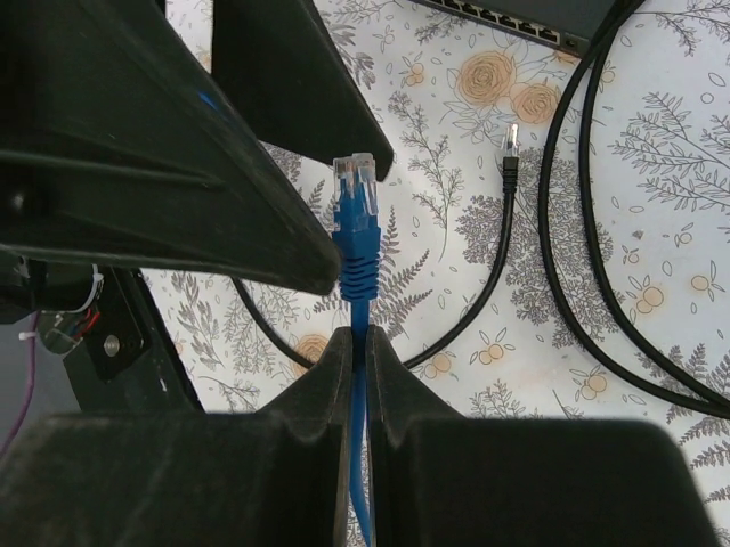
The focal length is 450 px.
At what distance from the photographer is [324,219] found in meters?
0.349

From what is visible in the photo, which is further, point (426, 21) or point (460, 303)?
point (426, 21)

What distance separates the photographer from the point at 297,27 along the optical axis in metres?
0.152

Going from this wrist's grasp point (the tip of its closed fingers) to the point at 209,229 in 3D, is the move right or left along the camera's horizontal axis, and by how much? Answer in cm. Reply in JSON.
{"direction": "left", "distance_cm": 3.5}

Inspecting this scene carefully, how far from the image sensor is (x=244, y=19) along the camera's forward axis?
154 millimetres

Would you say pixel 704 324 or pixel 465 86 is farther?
pixel 465 86

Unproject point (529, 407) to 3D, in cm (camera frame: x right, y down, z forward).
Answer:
(10.3, 8.1, 27.9)

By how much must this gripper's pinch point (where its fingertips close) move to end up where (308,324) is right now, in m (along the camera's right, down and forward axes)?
(-0.043, 0.016, 0.197)

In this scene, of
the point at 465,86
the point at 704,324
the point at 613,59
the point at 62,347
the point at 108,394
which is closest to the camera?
the point at 704,324

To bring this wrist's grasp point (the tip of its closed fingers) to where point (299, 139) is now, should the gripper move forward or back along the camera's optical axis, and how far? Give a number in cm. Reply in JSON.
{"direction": "forward", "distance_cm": 2.5}

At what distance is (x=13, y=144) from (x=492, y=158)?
0.882 ft

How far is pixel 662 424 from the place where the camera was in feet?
0.821

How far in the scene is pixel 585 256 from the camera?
0.898ft

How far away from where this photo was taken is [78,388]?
1.462ft

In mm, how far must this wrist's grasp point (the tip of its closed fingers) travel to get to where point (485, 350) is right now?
166

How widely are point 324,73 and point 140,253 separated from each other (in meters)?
0.093

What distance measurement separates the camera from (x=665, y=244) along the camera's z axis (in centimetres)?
25.8

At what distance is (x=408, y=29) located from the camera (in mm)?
335

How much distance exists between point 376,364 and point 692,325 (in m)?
0.231

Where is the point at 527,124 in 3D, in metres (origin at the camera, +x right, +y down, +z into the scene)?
(0.107, -0.102, 0.295)

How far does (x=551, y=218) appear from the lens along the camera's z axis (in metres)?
0.284

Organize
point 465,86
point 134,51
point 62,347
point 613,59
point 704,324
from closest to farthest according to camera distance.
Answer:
point 134,51 < point 704,324 < point 613,59 < point 465,86 < point 62,347

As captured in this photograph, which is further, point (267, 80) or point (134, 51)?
point (267, 80)

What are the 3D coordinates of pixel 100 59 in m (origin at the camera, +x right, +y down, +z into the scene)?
(-0.052, -0.043, 0.087)

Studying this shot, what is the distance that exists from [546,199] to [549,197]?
0.013m

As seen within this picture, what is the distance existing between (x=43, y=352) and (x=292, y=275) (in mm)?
495

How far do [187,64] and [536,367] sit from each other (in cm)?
25.8
